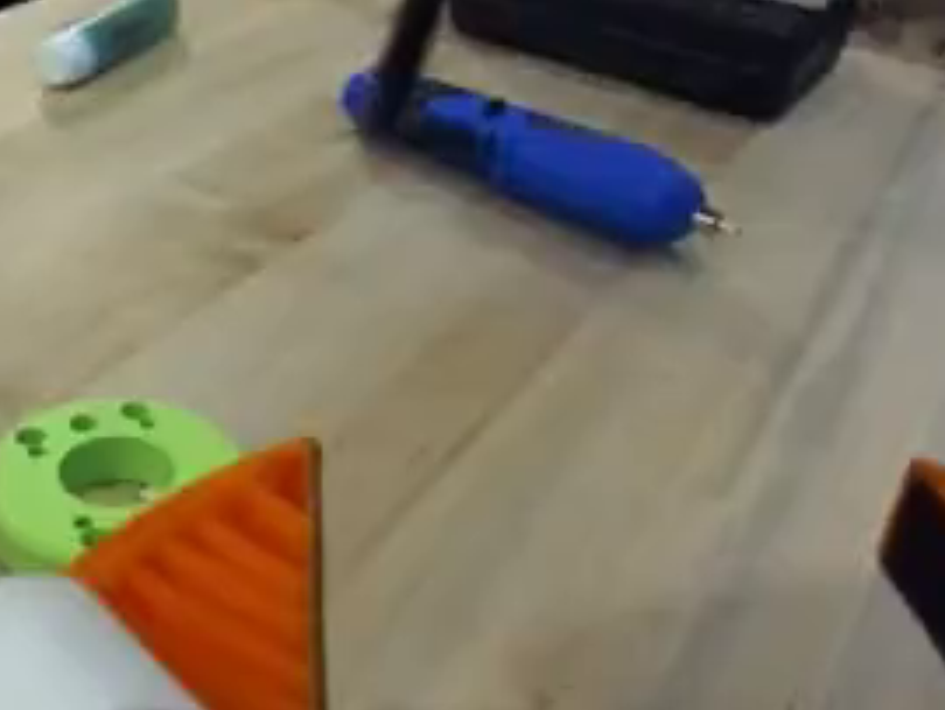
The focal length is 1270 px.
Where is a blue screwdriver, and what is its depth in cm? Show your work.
Position in the image: (582, 176)
Endpoints: (542, 213), (572, 123)
Span in pixels = √((572 - 542)² + (213 - 123)²) = 95 px
Physical span ≈ 4.6 cm
Depth = focal length · physical span / span in pixels = 1270 · 4.6 / 95 = 61.5 cm
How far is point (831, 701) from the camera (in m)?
0.393
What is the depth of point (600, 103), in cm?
78.1
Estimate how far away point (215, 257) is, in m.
0.585
